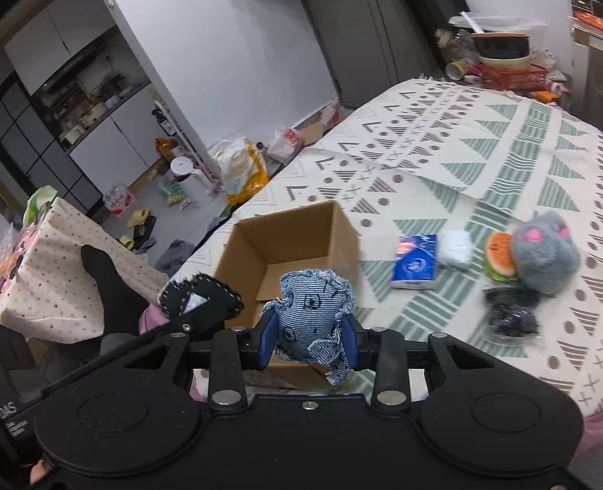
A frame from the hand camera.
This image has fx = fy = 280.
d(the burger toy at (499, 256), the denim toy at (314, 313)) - 24.8 cm
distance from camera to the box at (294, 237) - 38.5 cm
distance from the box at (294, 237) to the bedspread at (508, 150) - 40.5 cm
